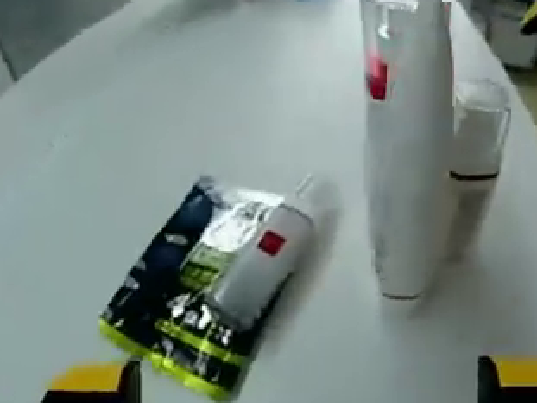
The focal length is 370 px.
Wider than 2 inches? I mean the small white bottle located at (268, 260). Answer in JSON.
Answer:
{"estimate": false}
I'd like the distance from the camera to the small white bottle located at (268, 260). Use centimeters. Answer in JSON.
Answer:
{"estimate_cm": 21.6}
